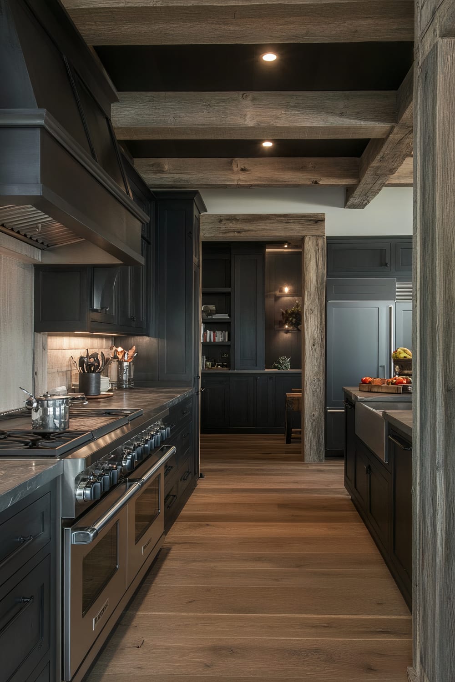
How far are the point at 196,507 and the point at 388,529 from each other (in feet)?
5.80

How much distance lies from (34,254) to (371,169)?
2.88m

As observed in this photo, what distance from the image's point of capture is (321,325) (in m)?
5.98

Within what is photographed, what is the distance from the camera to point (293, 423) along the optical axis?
813 centimetres

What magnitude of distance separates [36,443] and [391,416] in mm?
1826

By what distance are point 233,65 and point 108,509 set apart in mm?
2601

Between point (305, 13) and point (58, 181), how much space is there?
61.6 inches

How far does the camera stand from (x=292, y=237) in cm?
595

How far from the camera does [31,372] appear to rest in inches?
123

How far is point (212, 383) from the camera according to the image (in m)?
7.91

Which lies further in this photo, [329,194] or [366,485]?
[329,194]

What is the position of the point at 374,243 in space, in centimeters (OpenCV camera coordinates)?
(169, -112, 608)

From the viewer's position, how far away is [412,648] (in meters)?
2.24

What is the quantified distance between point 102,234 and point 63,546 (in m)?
1.32

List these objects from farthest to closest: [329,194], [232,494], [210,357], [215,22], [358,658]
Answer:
[210,357] > [329,194] > [232,494] > [215,22] > [358,658]

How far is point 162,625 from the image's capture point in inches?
97.1

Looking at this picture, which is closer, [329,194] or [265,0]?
[265,0]

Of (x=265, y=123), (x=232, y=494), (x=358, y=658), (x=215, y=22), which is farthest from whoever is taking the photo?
(x=232, y=494)

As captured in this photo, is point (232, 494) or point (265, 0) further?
point (232, 494)

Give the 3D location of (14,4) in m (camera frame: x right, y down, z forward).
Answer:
(-0.73, -1.16, 1.82)

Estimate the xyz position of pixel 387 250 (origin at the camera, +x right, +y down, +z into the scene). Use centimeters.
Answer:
(183, -104, 608)

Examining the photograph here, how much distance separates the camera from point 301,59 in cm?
310

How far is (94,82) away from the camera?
2840 millimetres
